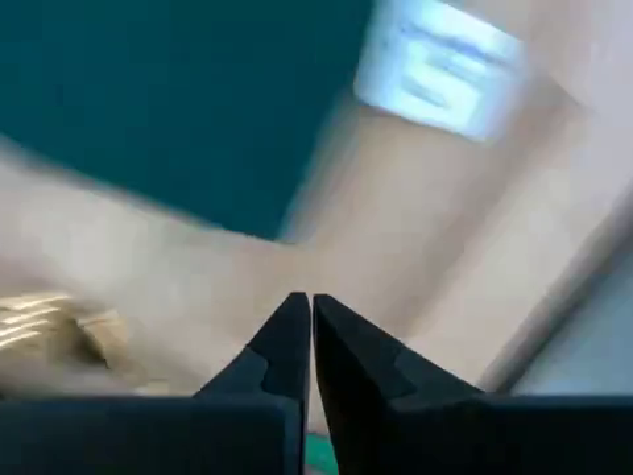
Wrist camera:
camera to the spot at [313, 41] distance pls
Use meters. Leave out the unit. 0.139
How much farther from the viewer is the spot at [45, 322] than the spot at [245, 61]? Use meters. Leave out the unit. 0.032
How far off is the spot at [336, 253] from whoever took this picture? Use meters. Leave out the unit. 0.182
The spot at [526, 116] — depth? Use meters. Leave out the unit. 0.173
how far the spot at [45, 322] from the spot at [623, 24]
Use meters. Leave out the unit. 0.252
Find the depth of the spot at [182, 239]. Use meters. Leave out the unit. 0.166
